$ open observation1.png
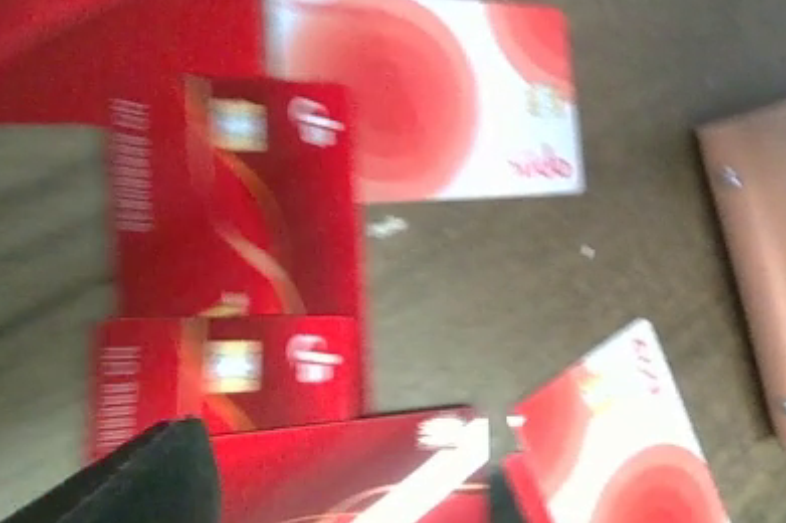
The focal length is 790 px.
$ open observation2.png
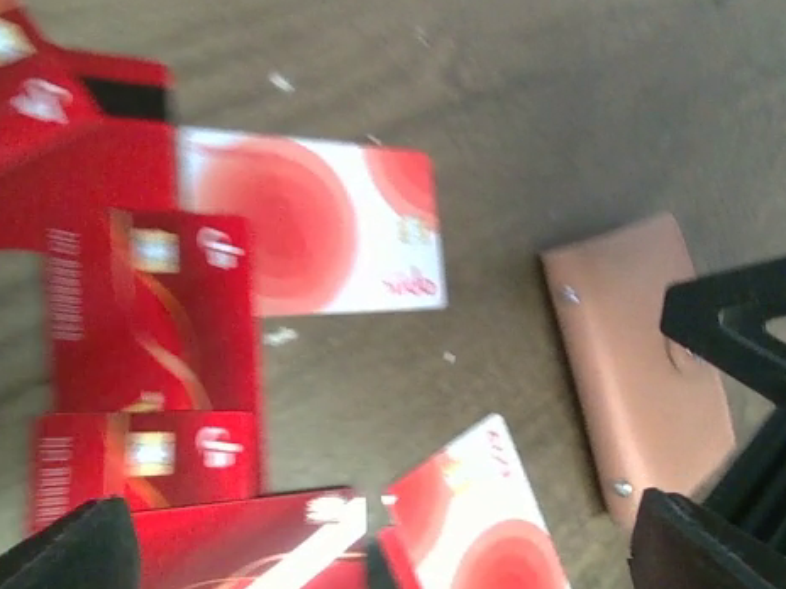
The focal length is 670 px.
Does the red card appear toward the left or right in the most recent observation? left
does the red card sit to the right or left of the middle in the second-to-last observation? left
